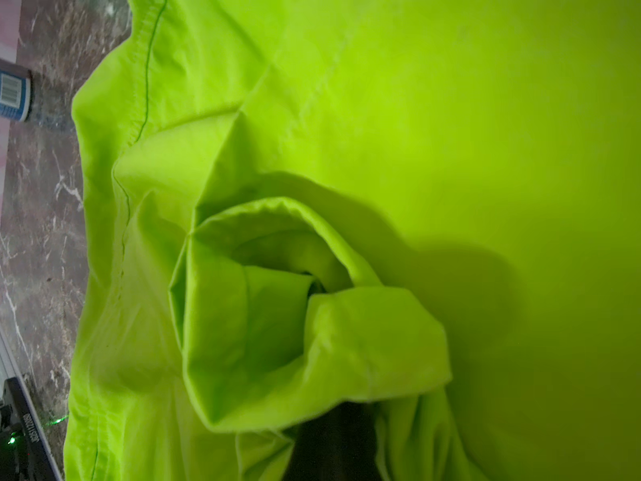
(1) Let me know the depth of the surface at x=369, y=19. I need it in millimeters.
Solution: 82 mm.
(2) Which one's nearer, the surface at x=481, y=150 or the surface at x=19, y=235?
Solution: The surface at x=481, y=150.
(3) Could you estimate how far the surface at x=276, y=110 is from the camera in millimeters?
Solution: 100 mm.
(4) depth check: the surface at x=101, y=437 vs the surface at x=231, y=41, which is farther
Solution: The surface at x=101, y=437.
